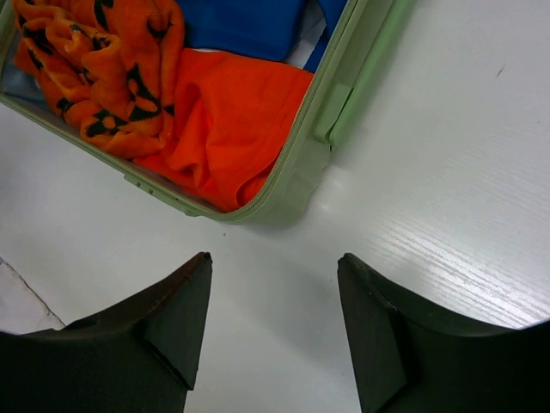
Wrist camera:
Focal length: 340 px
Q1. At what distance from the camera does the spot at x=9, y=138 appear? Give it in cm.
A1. Roughly 54.2 cm from the viewpoint.

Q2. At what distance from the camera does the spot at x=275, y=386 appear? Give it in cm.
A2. Roughly 33.1 cm from the viewpoint.

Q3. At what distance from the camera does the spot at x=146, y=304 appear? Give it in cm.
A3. Roughly 8.9 cm from the viewpoint.

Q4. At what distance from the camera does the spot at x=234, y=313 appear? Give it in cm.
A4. Roughly 35.8 cm from the viewpoint.

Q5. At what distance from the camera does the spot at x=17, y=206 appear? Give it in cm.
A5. Roughly 50.8 cm from the viewpoint.

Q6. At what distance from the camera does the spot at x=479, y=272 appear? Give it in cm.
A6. Roughly 28.6 cm from the viewpoint.

